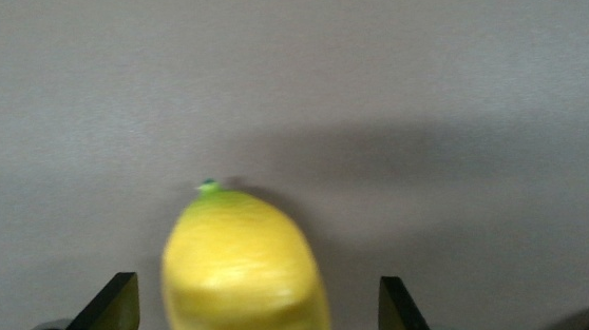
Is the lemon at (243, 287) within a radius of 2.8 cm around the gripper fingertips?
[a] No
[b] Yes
b
